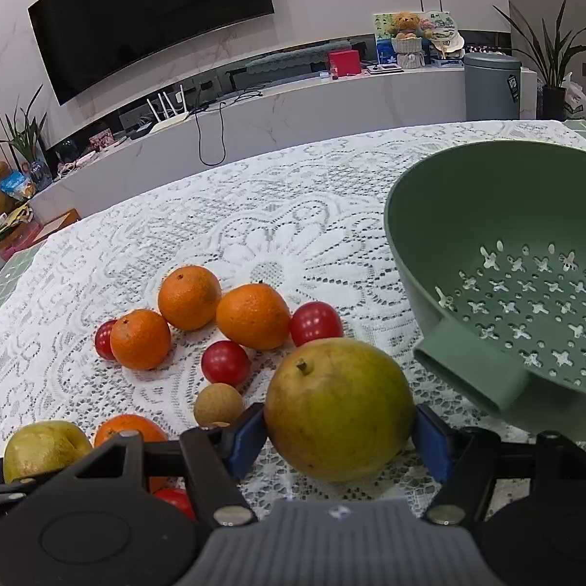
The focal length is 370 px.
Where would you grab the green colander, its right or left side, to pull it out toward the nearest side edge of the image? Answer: right
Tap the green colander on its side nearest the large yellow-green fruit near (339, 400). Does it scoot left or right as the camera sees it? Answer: right
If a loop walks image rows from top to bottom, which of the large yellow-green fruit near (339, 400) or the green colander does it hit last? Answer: the large yellow-green fruit
